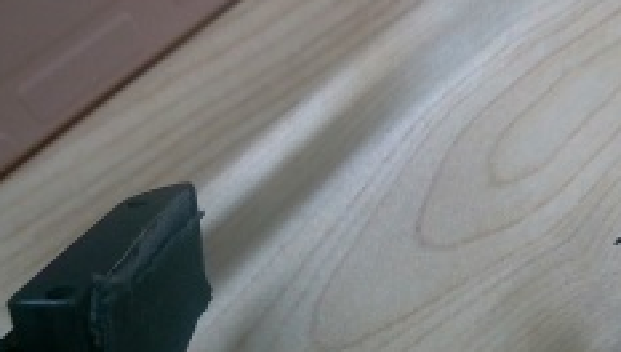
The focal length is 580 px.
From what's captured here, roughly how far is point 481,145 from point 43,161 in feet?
0.324

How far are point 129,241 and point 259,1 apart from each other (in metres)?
0.091

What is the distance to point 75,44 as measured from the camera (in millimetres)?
125

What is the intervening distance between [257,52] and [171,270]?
0.243ft

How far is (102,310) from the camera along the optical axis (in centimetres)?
7.1

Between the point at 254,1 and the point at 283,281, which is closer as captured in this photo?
the point at 283,281

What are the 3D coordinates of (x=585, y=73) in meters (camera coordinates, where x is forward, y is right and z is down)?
(0.138, 0.068, -0.025)

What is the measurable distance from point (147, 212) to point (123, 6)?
0.055m

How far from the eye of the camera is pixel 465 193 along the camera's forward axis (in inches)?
4.95

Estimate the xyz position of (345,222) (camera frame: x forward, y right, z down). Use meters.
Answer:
(0.125, 0.008, 0.010)

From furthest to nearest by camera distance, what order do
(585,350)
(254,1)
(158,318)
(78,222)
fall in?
(254,1) → (78,222) → (585,350) → (158,318)

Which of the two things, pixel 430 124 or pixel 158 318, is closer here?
pixel 158 318

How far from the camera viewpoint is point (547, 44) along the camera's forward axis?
0.469 feet

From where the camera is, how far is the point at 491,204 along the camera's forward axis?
12.4 cm

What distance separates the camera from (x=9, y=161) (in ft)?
0.442

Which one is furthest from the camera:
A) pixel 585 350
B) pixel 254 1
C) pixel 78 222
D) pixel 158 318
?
pixel 254 1

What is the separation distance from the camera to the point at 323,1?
0.505ft

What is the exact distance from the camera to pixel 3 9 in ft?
0.357

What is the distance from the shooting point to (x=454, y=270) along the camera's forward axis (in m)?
0.118

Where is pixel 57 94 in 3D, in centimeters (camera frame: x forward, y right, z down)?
(13.1, -5.3, -1.7)

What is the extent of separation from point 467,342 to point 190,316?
54 mm

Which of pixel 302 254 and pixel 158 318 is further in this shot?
pixel 302 254

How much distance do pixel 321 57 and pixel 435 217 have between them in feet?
0.164
